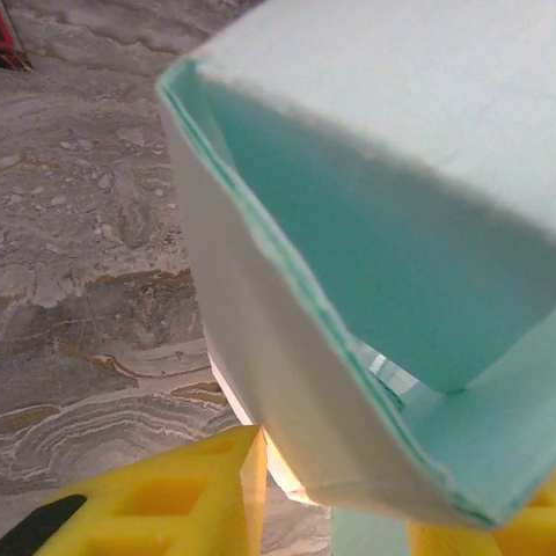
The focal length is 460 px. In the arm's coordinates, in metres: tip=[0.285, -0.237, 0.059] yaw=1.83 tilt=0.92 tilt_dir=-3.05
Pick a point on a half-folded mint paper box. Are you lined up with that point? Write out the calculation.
Half-folded mint paper box: pixel (436, 220)
Going straight down, the gripper lands at: (300, 464)
Error right in the picture: about 0.003 m
Error up in the picture: about 0.022 m
Picture right, in the arm's axes = (cos(yaw), sin(yaw)) = (cos(1.83), sin(1.83)) = (-0.256, 0.967)
Picture up, in the arm's axes = (-sin(yaw), cos(yaw)) = (-0.967, -0.256)
Move = error right * picture right + error up * picture up = 0.003 * (-0.256, 0.967) + 0.022 * (-0.967, -0.256) = (-0.022, -0.003) m
New position = tip + move = (0.285, -0.237) + (-0.022, -0.003) = (0.263, -0.240) m
Length of the move = sqrt((-0.022)^2 + (-0.003)^2) = 0.022 m
Lined up (within 0.02 m)? 0.022 >= 0.02, so no
